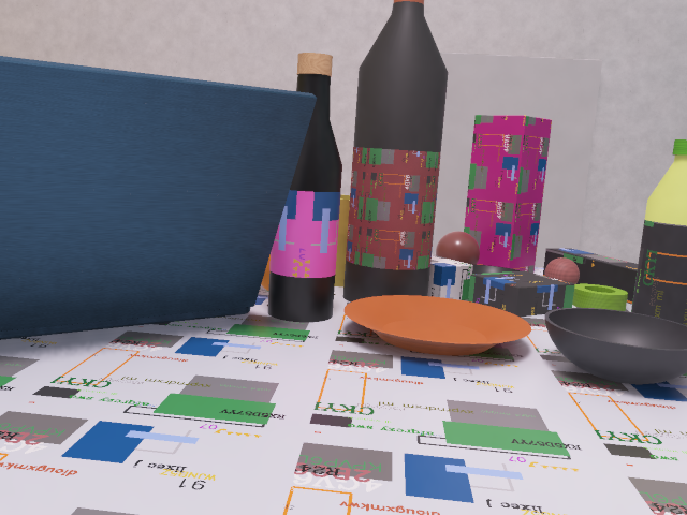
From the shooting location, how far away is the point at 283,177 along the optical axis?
1.716 ft

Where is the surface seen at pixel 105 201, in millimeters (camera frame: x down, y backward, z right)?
(-39, -451, -166)

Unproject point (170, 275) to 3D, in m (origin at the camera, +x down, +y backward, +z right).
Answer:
(0.014, -0.518, -0.138)

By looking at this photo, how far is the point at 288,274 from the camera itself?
569 millimetres

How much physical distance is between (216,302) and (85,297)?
0.371ft

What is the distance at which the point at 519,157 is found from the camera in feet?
2.756

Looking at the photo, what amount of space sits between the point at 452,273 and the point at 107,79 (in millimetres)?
409

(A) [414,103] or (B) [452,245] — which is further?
(B) [452,245]

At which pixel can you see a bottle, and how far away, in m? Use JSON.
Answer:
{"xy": [396, 159], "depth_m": 0.621}

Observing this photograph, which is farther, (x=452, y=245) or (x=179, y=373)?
(x=452, y=245)

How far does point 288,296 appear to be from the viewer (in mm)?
572

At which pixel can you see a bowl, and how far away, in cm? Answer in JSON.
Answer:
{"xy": [626, 356], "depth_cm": 44.3}

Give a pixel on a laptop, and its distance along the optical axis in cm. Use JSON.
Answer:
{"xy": [64, 195], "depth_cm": 43.2}

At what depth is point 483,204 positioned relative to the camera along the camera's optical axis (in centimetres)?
88.0

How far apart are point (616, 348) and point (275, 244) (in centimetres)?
28.6

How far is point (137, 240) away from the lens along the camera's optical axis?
0.483 m

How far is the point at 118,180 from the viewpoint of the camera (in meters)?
0.447

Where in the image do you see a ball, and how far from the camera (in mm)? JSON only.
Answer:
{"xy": [563, 270], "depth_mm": 781}

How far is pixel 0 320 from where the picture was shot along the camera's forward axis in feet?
1.507

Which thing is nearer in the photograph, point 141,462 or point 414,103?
point 141,462

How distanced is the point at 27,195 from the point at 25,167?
0.80 inches
